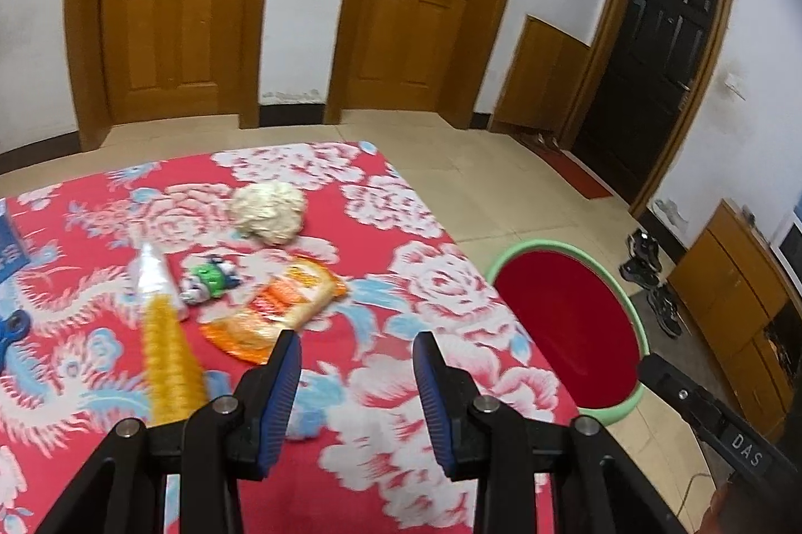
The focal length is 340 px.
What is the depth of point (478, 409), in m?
0.074
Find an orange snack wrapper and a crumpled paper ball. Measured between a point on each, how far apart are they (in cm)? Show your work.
Orange snack wrapper: at (277, 310), depth: about 22.3 cm
Crumpled paper ball: at (268, 212), depth: about 27.0 cm
Gap in the image plane: about 7.3 cm
Depth gap = 27.0 - 22.3 = 4.7 cm
Distance = sqrt(gap in the image plane^2 + depth gap^2) = sqrt(7.3^2 + 4.7^2) = 8.7 cm
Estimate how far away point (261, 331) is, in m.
0.212
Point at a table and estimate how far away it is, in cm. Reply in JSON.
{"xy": [412, 241], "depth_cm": 33.0}
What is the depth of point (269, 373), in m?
0.091
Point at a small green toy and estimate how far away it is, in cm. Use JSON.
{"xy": [210, 279], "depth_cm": 23.5}
